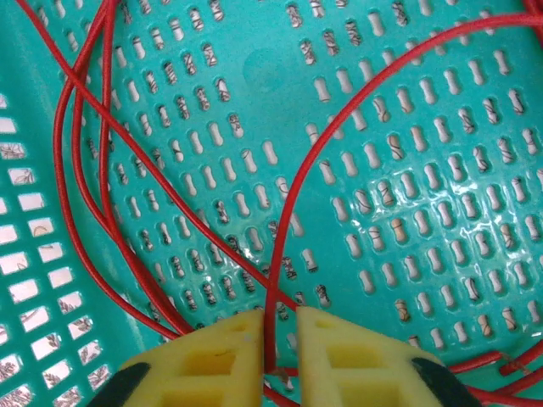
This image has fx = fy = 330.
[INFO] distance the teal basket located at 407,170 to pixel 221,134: 7.3 centimeters
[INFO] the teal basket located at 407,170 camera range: 12.4 centimeters
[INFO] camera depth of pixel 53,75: 14.0 centimeters
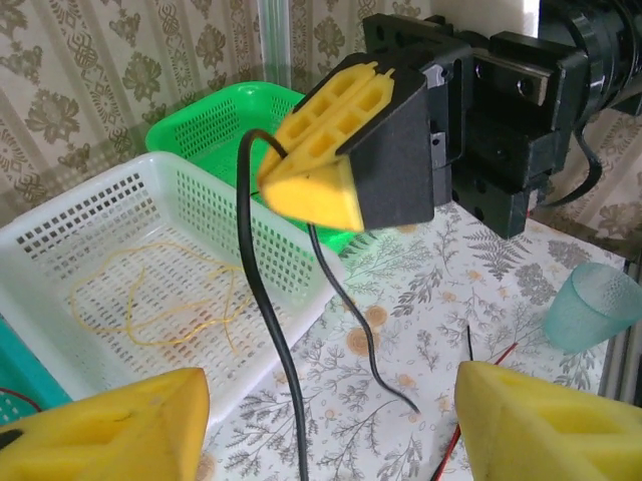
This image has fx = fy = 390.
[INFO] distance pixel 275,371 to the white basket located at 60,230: 32.1 centimeters
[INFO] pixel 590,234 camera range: 65.2 centimeters
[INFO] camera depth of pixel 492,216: 15.3 centimeters
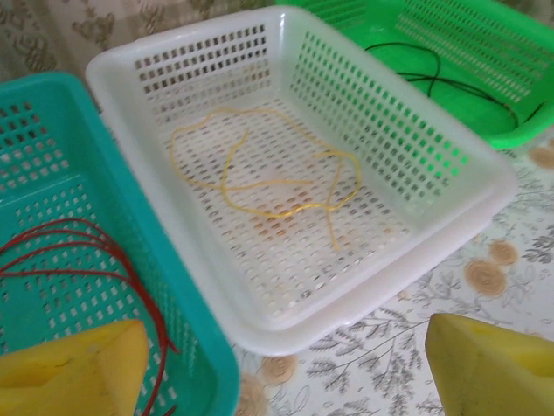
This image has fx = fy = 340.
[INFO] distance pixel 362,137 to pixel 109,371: 36.2 centimeters
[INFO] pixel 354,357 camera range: 28.8 centimeters
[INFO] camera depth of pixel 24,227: 34.2 centimeters
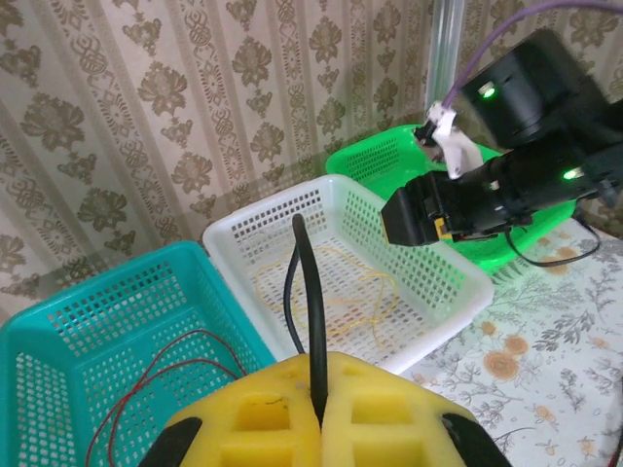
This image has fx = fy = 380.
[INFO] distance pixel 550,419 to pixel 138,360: 52.5 centimeters
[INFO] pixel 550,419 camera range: 42.5 centimeters
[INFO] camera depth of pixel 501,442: 41.2 centimeters
